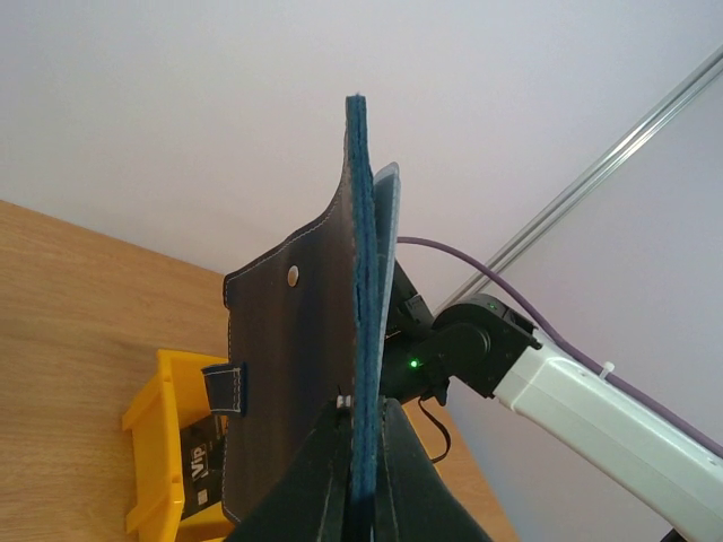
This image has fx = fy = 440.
Can you see whether point (354,470) or point (679,166) is farther from the camera?
A. point (679,166)
B. point (354,470)
A

Guess how far point (318,460) is from the lens.
A. 9.9 cm
B. 6.7 cm
B

How far off is point (686,479) from whoever took this picture?
A. 28.9 cm
B. 18.5 cm
A

Identify the one closer to the camera: point (192,325) or point (520,128).
A. point (192,325)
B. point (520,128)
A

Depth reading at point (292,87)?
A. 54.8 cm
B. 152.9 cm
C. 91.5 cm
D. 32.8 cm
A

